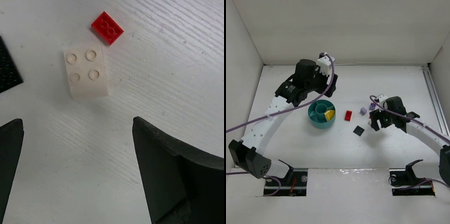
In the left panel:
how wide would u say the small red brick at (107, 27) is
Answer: To grasp the small red brick at (107, 27), the gripper must open about 25 mm.
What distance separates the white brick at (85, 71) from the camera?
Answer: The z-distance from the camera to the white brick at (85, 71) is 179 mm.
